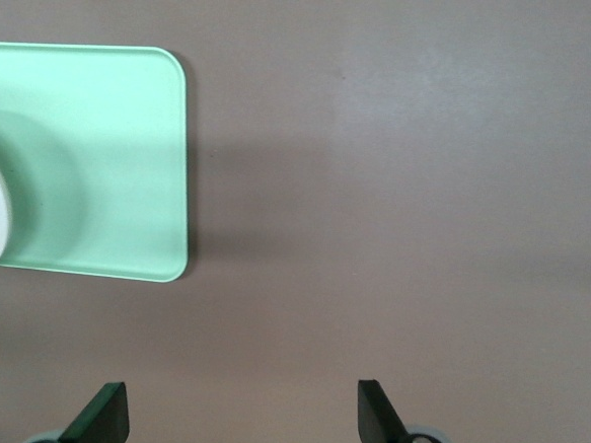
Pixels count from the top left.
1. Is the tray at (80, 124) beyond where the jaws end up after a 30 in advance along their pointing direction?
No
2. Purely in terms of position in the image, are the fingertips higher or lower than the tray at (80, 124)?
In the image, the fingertips appear lower than the tray at (80, 124).
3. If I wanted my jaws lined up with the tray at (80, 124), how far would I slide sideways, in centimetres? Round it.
Probably 20 cm left.
